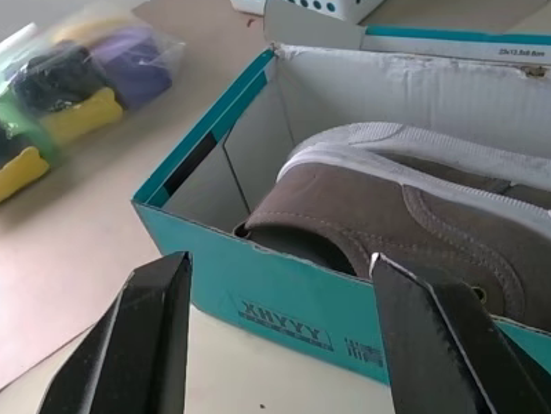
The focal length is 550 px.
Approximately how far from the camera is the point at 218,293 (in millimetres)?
267

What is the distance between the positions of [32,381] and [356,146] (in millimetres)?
224

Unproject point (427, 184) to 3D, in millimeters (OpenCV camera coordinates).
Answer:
(59, -9, 216)

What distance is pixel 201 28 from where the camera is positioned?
1.709 feet

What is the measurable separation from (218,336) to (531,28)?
315 millimetres

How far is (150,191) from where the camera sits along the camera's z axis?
25.3 cm

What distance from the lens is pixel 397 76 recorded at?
0.273 metres

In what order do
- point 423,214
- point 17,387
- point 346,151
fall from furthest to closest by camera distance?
1. point 17,387
2. point 346,151
3. point 423,214

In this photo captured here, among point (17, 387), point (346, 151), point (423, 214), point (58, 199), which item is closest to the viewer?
point (423, 214)

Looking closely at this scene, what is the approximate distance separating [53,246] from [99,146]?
101 mm

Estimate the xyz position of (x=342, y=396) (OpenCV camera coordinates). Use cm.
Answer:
(3.1, 9.0, 25.2)

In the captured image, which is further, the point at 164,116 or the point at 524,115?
the point at 164,116

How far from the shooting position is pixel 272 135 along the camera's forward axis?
0.315 m

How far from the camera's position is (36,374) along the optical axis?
0.982ft

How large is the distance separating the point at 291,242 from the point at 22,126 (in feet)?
0.932

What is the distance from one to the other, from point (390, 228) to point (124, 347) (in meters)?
0.154

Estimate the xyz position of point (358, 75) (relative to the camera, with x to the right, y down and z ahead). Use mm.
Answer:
(42, -66, 282)

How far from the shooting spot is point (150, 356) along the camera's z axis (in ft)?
0.213

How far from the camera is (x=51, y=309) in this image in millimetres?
330

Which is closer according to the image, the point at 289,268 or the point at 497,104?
the point at 289,268

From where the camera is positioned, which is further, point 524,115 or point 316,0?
point 316,0

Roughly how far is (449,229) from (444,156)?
0.051m

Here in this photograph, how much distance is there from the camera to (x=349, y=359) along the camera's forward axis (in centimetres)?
24.8
